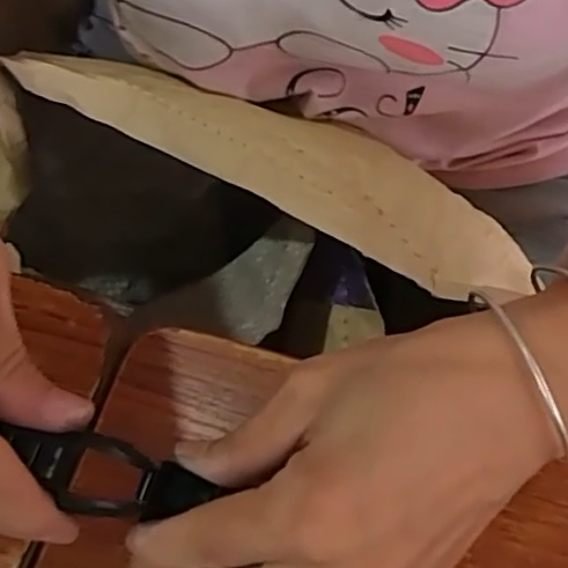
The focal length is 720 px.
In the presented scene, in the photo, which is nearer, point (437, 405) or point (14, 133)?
point (437, 405)

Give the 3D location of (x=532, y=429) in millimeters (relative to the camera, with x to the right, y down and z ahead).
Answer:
(67, 39, 188)

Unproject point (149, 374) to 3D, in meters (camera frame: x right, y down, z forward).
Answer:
(-0.045, 0.031, 0.257)

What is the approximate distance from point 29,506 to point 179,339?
8.4 cm

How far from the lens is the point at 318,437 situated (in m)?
0.185

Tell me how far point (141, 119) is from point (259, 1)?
3.04 inches

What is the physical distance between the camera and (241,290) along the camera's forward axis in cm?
38.0

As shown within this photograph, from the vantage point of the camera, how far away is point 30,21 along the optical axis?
468 mm

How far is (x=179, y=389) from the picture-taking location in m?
0.253

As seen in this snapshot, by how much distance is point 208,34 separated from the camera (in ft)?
0.908

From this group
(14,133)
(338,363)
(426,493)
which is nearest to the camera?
(426,493)

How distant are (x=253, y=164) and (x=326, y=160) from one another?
0.100 feet

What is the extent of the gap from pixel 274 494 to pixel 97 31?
0.369m

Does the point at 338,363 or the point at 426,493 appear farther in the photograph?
the point at 338,363

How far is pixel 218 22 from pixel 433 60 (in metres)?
0.084

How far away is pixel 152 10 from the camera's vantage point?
0.866ft

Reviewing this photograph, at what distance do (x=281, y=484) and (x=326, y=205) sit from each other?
128 millimetres

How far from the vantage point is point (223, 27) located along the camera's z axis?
273 mm

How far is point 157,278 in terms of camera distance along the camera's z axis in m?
0.450

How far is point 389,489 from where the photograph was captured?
17.4 cm

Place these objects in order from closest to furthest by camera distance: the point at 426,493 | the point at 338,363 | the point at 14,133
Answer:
the point at 426,493 < the point at 338,363 < the point at 14,133

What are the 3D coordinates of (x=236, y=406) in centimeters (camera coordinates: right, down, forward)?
(-1.5, 4.2, 25.2)
